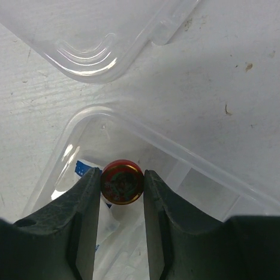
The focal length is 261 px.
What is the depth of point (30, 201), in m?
0.19
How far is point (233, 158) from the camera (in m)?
0.17
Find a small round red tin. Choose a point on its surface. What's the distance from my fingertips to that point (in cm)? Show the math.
Where the fingertips would meet: at (121, 175), depth ≈ 14.9 cm
Small round red tin: at (122, 182), depth ≈ 14.4 cm
Ahead = object depth - fingertip depth = 14.4 - 14.9 = -0.5 cm
Right of the fingertips ≈ 0.0 cm
Down from the fingertips ≈ 0.4 cm
Total distance = √(ahead² + right² + down²) = √((-0.5)² + 0.0² + 0.4²) = 0.6 cm
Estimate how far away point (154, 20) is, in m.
0.16
